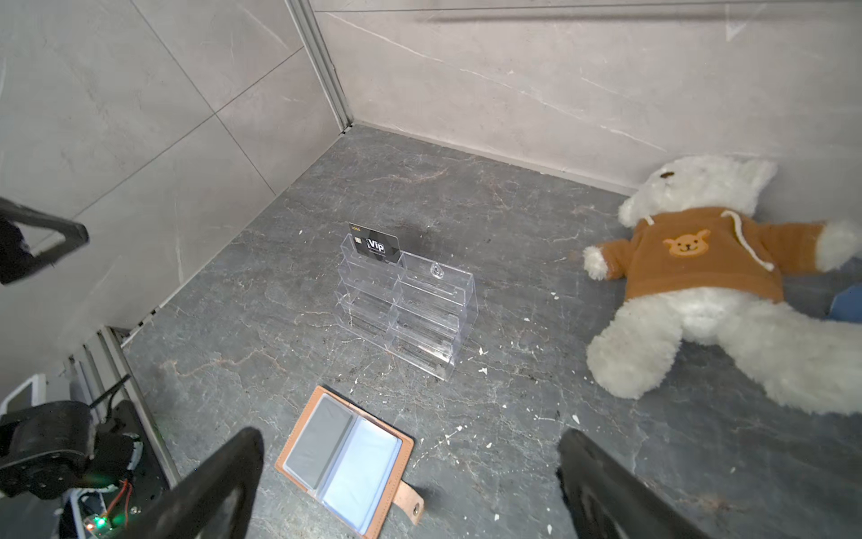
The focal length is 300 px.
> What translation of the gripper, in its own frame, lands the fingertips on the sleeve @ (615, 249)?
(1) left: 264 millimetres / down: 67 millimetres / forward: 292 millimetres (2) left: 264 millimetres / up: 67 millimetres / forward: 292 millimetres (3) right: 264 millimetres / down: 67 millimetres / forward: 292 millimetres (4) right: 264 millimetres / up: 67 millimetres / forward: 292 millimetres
3
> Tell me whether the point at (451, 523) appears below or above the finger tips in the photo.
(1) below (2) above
1
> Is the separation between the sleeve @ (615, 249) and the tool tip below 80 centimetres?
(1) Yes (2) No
1
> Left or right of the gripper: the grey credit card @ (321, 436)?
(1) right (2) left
2
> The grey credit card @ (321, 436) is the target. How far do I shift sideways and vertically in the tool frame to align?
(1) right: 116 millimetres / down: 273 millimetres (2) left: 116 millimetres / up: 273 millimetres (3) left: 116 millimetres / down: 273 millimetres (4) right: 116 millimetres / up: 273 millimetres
3
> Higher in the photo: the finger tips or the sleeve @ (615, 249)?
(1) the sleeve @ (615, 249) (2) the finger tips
1
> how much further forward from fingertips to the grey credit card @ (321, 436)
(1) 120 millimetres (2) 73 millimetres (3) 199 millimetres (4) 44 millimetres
3
